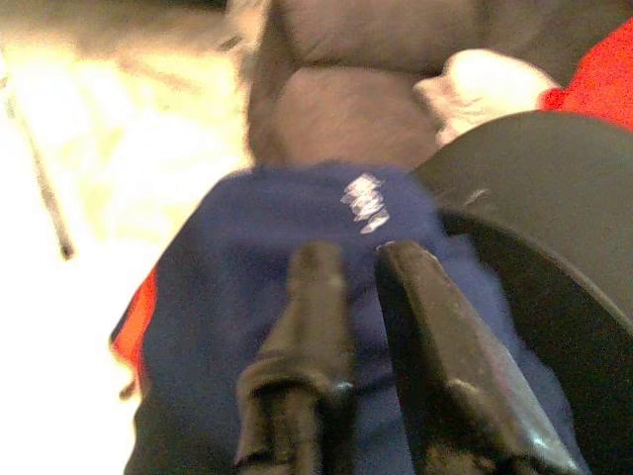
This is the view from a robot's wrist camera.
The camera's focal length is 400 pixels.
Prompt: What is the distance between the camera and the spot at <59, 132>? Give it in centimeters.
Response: That's 100.4 centimeters.

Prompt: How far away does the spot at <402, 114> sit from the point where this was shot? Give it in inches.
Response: The camera is 31.7 inches from the spot at <402, 114>.

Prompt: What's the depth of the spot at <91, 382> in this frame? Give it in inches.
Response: About 29.7 inches from the camera.

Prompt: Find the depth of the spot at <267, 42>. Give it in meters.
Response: 0.890 meters from the camera.

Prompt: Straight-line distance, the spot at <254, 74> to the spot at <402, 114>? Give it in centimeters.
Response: 38.9 centimeters or so.

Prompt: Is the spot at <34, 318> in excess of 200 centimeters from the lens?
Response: No

